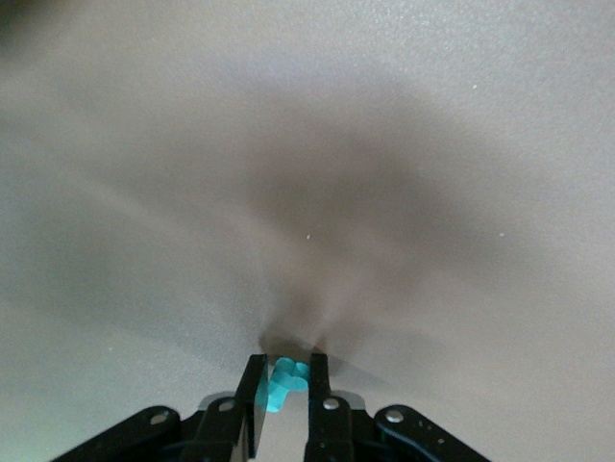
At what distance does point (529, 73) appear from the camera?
0.105 m

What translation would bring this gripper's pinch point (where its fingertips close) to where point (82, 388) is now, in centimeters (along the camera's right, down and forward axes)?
(-10.0, 1.1, 1.4)

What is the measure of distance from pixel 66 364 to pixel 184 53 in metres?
0.150

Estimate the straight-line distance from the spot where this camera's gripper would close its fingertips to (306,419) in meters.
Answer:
0.024

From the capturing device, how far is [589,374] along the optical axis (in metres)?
0.143

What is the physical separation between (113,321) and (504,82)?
17.1 cm

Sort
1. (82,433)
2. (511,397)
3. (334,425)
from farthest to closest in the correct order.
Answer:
(82,433)
(511,397)
(334,425)

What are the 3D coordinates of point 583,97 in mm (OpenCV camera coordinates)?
(79, -40, 106)

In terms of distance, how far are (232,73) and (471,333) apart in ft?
0.412

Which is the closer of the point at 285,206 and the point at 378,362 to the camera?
the point at 285,206

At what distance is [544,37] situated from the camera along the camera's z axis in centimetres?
10.2

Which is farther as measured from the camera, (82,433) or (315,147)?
(82,433)

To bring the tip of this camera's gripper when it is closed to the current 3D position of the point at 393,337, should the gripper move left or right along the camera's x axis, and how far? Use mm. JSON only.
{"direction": "right", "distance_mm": 43}

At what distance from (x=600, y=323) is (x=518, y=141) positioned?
0.252 ft

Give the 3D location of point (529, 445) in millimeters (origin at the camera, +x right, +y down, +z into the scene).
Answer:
(96, 92, 161)

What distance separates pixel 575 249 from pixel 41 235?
0.196m

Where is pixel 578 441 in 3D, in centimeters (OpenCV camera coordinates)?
(11.4, 8.8, 15.7)

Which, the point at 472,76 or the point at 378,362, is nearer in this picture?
the point at 472,76

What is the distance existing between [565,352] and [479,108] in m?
0.100

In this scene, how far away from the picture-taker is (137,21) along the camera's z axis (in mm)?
111

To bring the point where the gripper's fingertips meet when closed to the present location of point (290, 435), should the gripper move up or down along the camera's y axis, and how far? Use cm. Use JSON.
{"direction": "down", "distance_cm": 3.2}

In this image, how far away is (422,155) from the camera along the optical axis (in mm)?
118

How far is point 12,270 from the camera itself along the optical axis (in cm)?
15.4

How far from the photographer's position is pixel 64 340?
166 millimetres

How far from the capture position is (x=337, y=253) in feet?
0.442

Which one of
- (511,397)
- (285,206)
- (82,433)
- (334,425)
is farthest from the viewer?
(82,433)

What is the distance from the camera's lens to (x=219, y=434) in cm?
9.8
